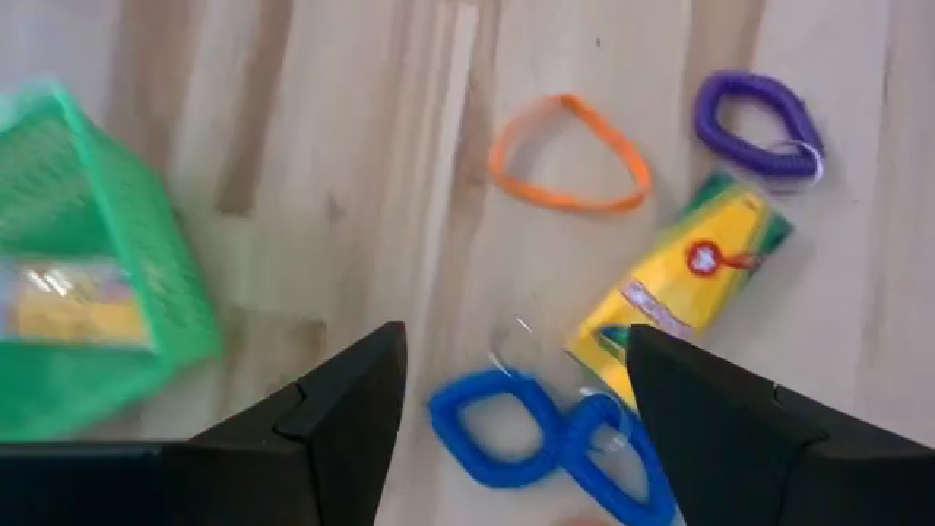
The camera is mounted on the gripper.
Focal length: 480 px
Q: What is the current distance between the fingertips and the yellow packet at <728, 231>?
A: 12.8cm
